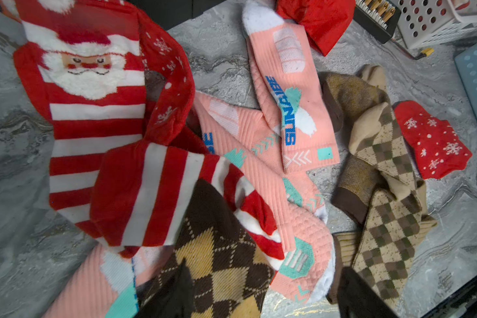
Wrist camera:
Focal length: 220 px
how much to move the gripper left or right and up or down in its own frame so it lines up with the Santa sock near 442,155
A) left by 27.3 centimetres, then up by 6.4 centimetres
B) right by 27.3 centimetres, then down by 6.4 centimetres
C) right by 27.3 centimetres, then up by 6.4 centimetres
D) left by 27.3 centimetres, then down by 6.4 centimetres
B

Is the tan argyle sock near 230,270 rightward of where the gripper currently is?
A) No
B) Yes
A

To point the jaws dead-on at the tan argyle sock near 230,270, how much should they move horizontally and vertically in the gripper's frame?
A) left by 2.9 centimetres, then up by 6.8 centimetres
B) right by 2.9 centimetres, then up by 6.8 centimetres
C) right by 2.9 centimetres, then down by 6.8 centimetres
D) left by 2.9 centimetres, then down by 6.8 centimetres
D

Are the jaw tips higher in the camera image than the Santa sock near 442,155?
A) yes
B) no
B

